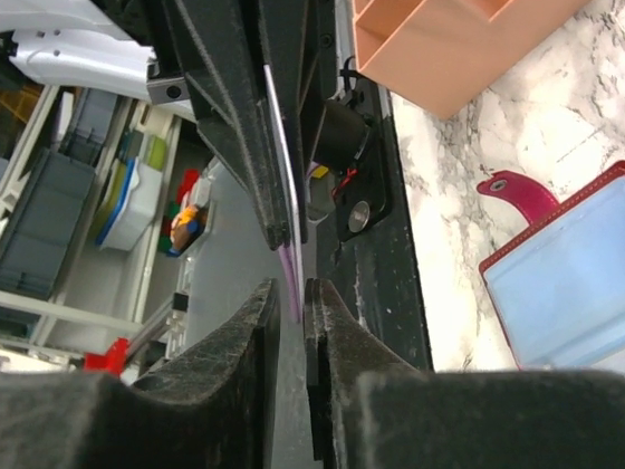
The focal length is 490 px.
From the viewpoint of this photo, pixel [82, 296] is 2.12m away.
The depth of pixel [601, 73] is 0.28m.
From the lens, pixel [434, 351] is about 0.32m away.
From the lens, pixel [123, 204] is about 2.20m away.
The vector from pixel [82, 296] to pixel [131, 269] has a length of 0.25m.
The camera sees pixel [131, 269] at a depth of 2.29m.
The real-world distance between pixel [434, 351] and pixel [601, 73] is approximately 0.20m.
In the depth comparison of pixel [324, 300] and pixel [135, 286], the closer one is pixel [324, 300].
